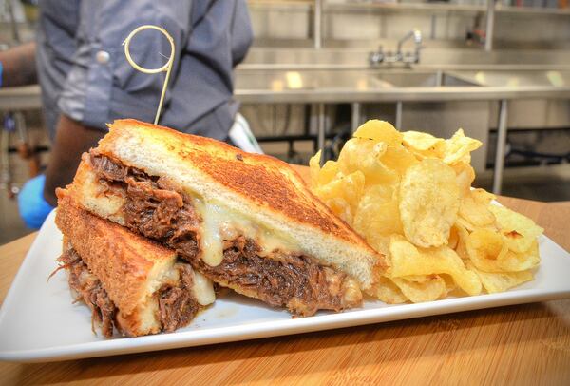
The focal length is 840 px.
- Teleop here, how wide is the pile of potato chip so I can set the jaws?
- 120 mm
- Work out how long the braised shredded beef located at (237, 253) is.
- 133 mm
- How long is the toasted bread slice located at (244, 191), measured along its longest visible side?
- 144 mm
- From the camera, how far is the pile of potato chip?
- 406 mm
- I want to know how far the toasted bread slice located at (244, 191) is from the camera.
- 391 mm
